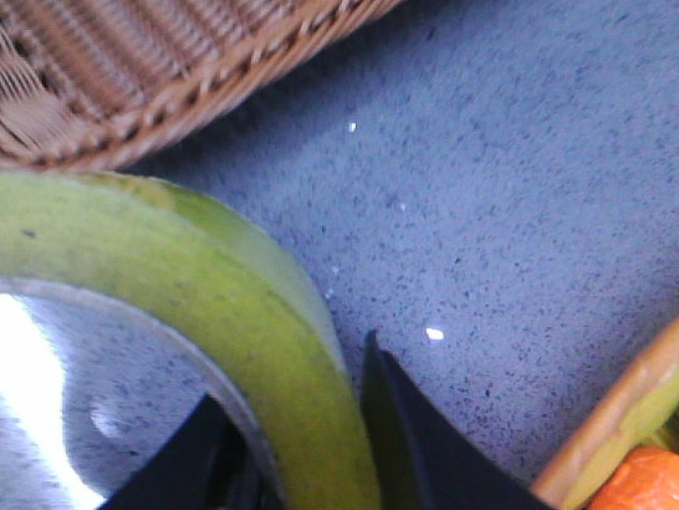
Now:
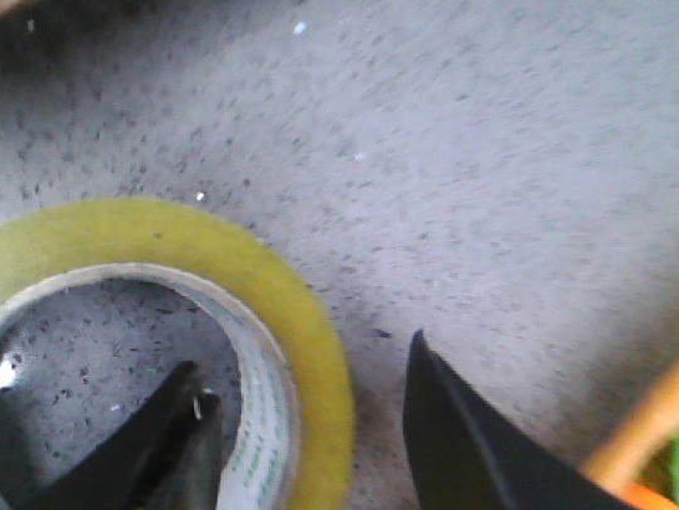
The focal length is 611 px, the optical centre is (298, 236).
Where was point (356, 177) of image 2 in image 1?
[401, 220]
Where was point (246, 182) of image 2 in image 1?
[323, 229]
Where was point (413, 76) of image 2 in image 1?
[436, 149]
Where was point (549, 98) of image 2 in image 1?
[547, 154]
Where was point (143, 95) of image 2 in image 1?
[252, 179]
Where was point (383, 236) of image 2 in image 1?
[426, 261]
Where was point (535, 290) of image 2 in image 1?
[555, 297]
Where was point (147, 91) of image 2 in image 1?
[253, 176]
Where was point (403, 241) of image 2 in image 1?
[442, 264]
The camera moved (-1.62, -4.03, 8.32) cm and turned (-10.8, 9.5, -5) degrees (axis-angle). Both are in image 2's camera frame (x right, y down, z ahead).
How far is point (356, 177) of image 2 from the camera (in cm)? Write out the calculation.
Same point in image 1: (401, 220)
Lens distortion: small
Corrected for the turn = (401, 220) rotated by (10.8, -9.5, 5) degrees = (306, 109)
Parallax in y = 109 - 177 = -68 px
Pixels from centre = 109 - 236 = -127 px
Depth = (focal length * move down - pixels from centre * move ahead) / parallax = (611 * (-4.03) - (-127) * 8.32) / (-68) = (-2462.33 - (-1056.64)) / (-68) = -1405.69 / (-68) = 20.7 cm
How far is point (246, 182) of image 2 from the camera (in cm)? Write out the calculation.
Same point in image 1: (323, 229)
Lens distortion: small
Corrected for the turn = (323, 229) rotated by (10.8, -9.5, 5) degrees = (226, 109)
Parallax in y = 109 - 182 = -73 px
Pixels from centre = 109 - 236 = -127 px
Depth = (focal length * move down - pixels from centre * move ahead) / parallax = (611 * (-4.03) - (-127) * 8.32) / (-73) = (-2462.33 - (-1056.64)) / (-73) = -1405.69 / (-73) = 19.3 cm
